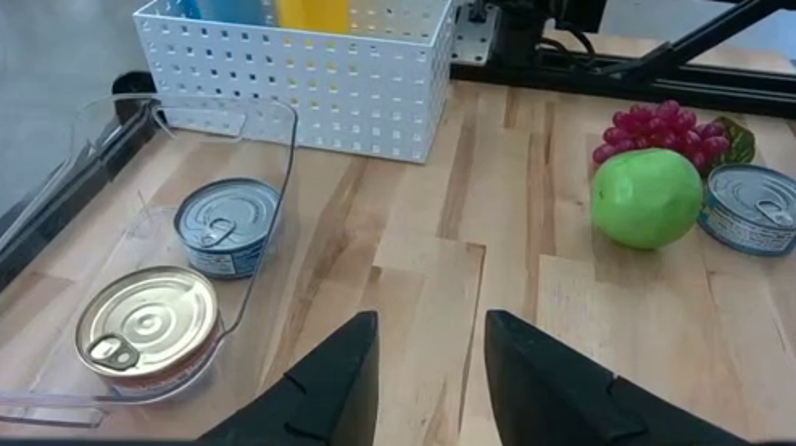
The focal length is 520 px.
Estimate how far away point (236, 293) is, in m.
0.398
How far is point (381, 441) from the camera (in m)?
0.317
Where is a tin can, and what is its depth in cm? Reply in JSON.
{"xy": [761, 211], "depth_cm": 42.4}
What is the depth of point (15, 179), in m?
1.886
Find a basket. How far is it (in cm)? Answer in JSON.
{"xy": [360, 79], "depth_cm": 46.7}
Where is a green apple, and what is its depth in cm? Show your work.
Pixel: (646, 184)
Opposite edges: (646, 150), (646, 248)
Apparent size = 248 - 150 = 98 px
Actual size ≈ 7.6 cm
Depth = focal length * actual size / apparent size = 520 * 7.6 / 98 = 40.3 cm
